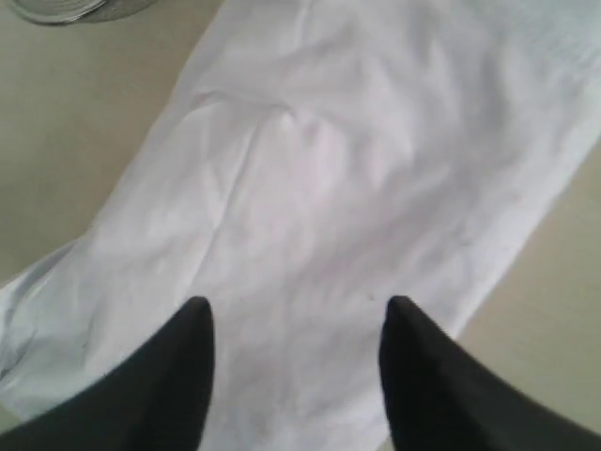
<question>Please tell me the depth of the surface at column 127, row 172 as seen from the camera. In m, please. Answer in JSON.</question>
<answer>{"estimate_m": 0.338}</answer>
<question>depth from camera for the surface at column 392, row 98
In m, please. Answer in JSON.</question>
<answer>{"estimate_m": 0.239}</answer>
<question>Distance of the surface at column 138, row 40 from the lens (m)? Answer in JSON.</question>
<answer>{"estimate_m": 0.362}</answer>
